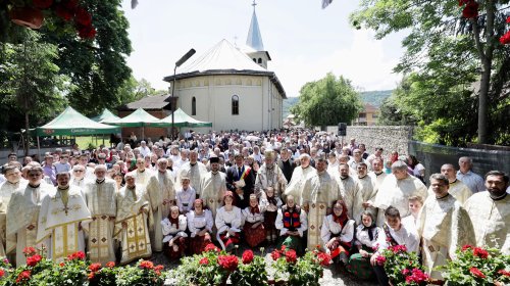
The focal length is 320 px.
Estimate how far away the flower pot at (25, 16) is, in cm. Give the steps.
Edges: (11, 12), (43, 21)
Real size: about 17.2 cm
Apparent size = sqrt((43 - 11)^2 + (21 - 12)^2) = 33 px
Distance = focal length * real size / apparent size = 320 * 17.2 / 33 = 166.8 cm
